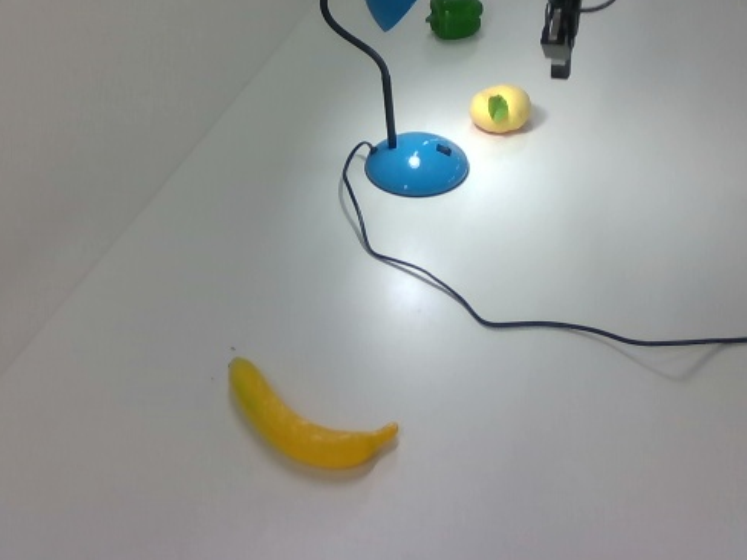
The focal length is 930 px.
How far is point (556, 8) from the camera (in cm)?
104.4
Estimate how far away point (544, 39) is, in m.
1.049
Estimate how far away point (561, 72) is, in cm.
112.5
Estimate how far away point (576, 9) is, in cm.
106.1
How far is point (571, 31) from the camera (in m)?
1.080
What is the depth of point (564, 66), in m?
1.118
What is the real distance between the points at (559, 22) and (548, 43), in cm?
2.7
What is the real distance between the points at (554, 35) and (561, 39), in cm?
0.8
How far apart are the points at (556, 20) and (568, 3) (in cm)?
2.3
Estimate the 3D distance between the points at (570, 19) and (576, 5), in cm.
2.6
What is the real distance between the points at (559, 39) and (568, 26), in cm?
3.8
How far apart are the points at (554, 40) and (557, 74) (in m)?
0.091
